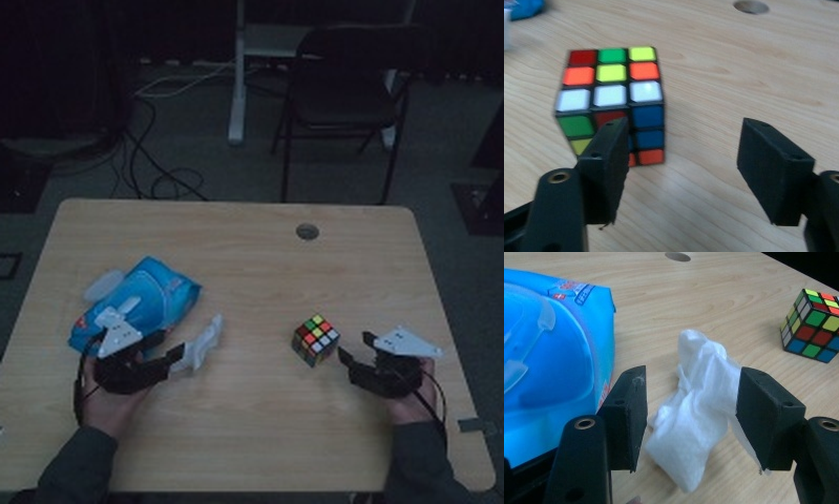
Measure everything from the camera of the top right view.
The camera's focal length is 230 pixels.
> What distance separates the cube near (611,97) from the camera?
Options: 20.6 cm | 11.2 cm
11.2 cm
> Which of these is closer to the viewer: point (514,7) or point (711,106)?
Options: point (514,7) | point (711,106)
point (711,106)
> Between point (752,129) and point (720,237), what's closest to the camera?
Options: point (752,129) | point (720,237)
point (752,129)
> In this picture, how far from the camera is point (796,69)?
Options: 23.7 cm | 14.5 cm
23.7 cm
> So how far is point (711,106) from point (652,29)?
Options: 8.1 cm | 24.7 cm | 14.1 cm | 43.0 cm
14.1 cm
